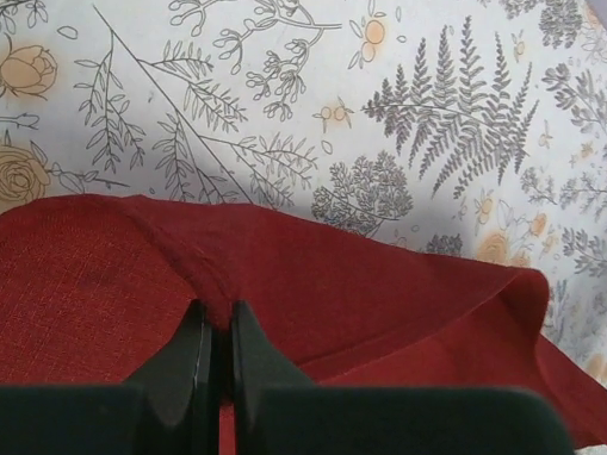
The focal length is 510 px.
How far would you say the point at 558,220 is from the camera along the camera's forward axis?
1.392 ft

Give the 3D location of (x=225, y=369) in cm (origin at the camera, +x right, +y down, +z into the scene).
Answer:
(-1.4, 2.5, 8.9)

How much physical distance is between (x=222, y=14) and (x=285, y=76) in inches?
1.60

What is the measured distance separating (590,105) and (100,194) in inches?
14.41

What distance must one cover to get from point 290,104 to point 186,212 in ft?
0.242

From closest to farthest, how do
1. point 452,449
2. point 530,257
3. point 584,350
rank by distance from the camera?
point 452,449 → point 530,257 → point 584,350

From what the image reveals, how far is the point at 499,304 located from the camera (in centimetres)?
33.2

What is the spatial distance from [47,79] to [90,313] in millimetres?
88

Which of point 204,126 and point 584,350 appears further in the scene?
point 584,350

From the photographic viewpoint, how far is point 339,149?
0.264 metres

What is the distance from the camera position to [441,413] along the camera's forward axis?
34 millimetres

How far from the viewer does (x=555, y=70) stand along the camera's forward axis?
36.6cm

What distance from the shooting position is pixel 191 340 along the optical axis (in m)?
0.104

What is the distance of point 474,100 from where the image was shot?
321mm

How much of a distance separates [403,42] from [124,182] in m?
0.162

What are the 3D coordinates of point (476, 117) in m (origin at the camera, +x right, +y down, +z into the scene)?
(0.102, -0.066, 0.327)

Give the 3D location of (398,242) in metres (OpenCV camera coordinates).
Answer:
(0.055, 0.009, 0.312)

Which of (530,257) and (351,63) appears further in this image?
(530,257)

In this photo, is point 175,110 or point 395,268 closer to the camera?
point 175,110

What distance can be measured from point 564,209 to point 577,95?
0.281 feet

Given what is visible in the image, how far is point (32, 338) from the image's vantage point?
7.10 inches

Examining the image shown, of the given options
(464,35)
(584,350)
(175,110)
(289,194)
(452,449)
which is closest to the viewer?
(452,449)

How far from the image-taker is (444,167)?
0.320m
